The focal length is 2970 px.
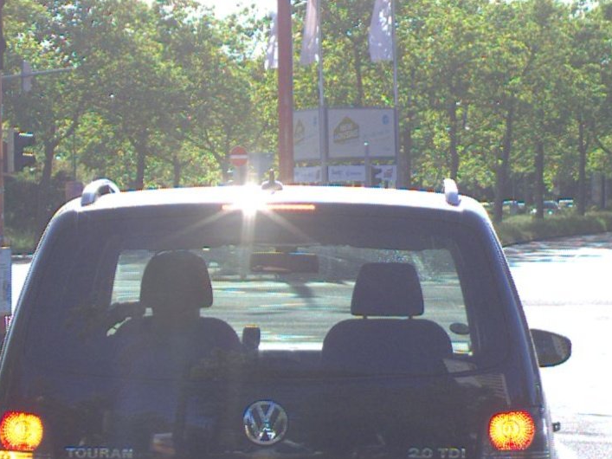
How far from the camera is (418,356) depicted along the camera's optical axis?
26.5 feet

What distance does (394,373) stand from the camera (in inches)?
315

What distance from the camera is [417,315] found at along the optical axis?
8.08m

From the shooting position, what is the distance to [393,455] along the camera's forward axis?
314 inches

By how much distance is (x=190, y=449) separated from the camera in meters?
7.97

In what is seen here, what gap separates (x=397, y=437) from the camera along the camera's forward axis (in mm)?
7992

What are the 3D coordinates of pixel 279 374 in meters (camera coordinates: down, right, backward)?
(0.48, -0.09, -9.84)

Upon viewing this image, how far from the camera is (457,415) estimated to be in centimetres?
801

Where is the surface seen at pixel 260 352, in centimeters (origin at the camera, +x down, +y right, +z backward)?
(40, -15, -971)

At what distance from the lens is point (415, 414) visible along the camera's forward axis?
26.2ft

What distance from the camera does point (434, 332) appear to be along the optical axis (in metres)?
7.94
